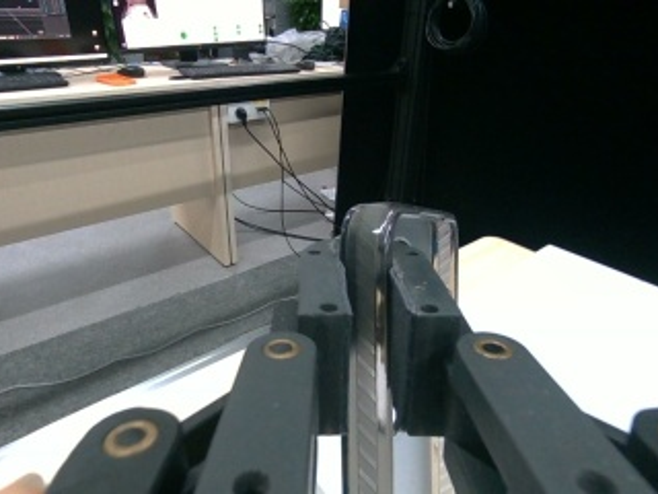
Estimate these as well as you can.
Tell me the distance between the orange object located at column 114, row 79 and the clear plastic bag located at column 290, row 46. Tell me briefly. Around 0.748 m.
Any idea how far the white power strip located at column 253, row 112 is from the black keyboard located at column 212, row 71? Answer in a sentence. That's roughly 0.208 m.
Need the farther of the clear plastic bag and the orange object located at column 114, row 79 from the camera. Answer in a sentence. The clear plastic bag is deeper.
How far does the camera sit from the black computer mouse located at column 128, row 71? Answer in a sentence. I'd estimate 1.486 m.
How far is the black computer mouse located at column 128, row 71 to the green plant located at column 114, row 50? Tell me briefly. Roughly 0.213 m in a straight line.
